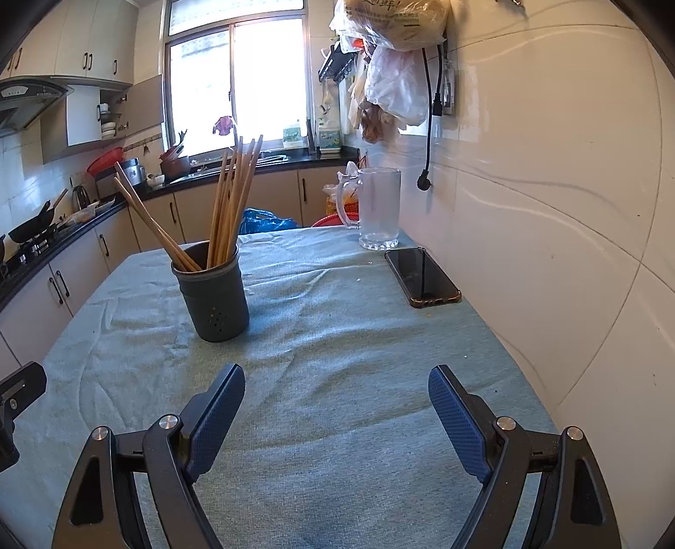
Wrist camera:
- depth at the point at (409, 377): 25 centimetres
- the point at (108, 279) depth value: 45 centimetres
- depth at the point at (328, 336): 30 centimetres
